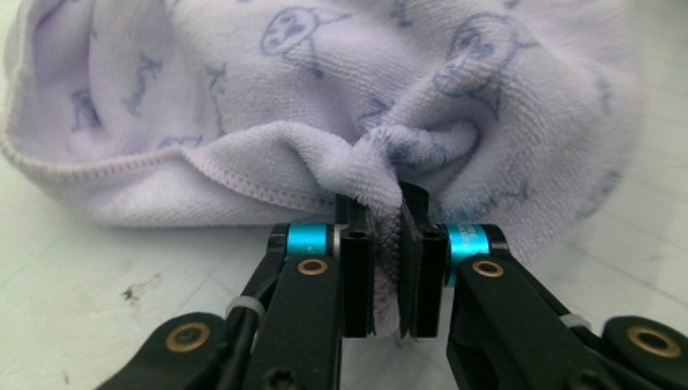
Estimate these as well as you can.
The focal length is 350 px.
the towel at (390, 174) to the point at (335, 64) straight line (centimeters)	3.2
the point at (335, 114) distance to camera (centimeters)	9.5
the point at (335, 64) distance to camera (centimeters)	9.0
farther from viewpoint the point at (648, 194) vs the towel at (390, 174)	point at (648, 194)
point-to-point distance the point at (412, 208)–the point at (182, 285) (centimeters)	8.1
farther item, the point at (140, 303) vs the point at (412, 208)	point at (140, 303)
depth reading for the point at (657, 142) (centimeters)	13.7
